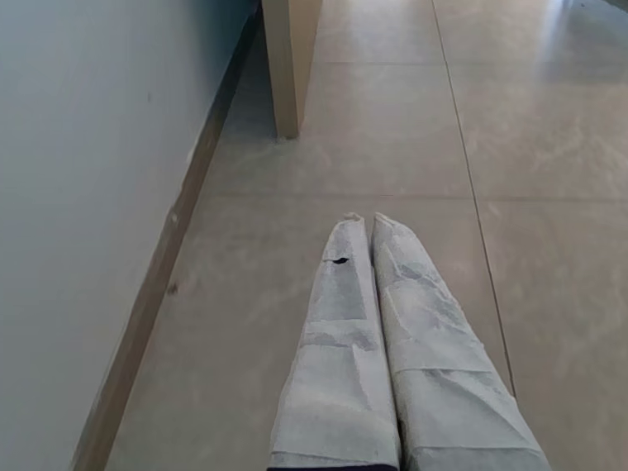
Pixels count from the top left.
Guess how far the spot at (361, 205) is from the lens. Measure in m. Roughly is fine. Around 1.14 meters
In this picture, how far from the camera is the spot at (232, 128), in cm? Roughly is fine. Around 139 centimeters
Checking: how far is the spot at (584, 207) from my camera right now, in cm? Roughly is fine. Around 111 centimeters
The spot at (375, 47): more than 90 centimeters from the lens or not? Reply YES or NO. YES
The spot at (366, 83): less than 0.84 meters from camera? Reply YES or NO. NO
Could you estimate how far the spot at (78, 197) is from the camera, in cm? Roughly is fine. Around 70 centimeters
